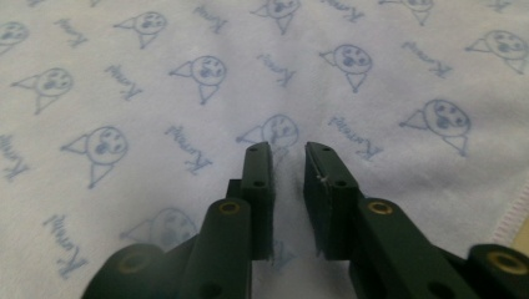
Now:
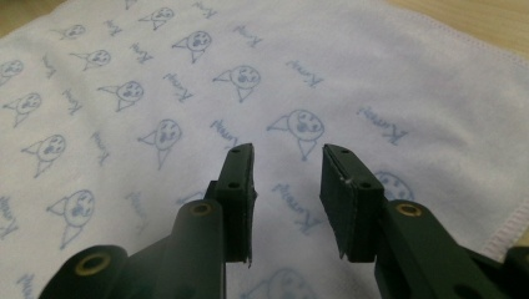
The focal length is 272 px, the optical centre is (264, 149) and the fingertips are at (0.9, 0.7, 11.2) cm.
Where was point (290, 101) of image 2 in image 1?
[261, 106]
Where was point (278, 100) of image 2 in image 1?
[248, 103]
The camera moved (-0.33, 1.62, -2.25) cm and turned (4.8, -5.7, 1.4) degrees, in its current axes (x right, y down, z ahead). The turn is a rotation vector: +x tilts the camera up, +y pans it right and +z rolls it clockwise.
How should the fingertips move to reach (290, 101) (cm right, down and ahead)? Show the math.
In image 1: (261, 106)
Lens distortion: small
Without the rotation = (261, 106) rotated by (-4.8, 5.7, -1.4) degrees = (287, 129)
Shift in y = 129 - 101 = 28 px
Pixels from centre = 129 - 149 = -20 px
Depth = (focal length * move down - pixels from centre * move ahead) / shift = (272 * 1.62 - (-20) * (-2.25)) / 28 = (440.64 - 45) / 28 = 395.64 / 28 = 14.1 cm
Right of the camera = (x - centre x) * depth / focal length = (290 - 264) * 14.1 / 272 = 1.3 cm
Down from the camera = (y - centre y) * depth / focal length = (101 - 149) * 14.1 / 272 = -2.5 cm
Offset = (right, down, depth) - fingertips = (1.3, -2.5, 14.1) - (0.9, 0.7, 11.2) = (0.4, -3.2, 2.9) cm
Between the fingers? no
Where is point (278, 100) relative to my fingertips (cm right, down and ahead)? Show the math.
In image 1: (248, 103)
Lens distortion: small
Without the rotation = (248, 103) rotated by (-4.8, 5.7, -1.4) degrees = (274, 126)
Shift in y = 126 - 100 = 26 px
Pixels from centre = 126 - 149 = -23 px
Depth = (focal length * move down - pixels from centre * move ahead) / shift = (272 * 1.62 - (-23) * (-2.25)) / 26 = (440.64 - 51.75) / 26 = 388.89 / 26 = 15.0 cm
Right of the camera = (x - centre x) * depth / focal length = (278 - 264) * 15.0 / 272 = 0.8 cm
Down from the camera = (y - centre y) * depth / focal length = (100 - 149) * 15.0 / 272 = -2.7 cm
Offset = (right, down, depth) - fingertips = (0.8, -2.7, 15.0) - (0.9, 0.7, 11.2) = (-0.1, -3.4, 3.8) cm
Between the fingers? no
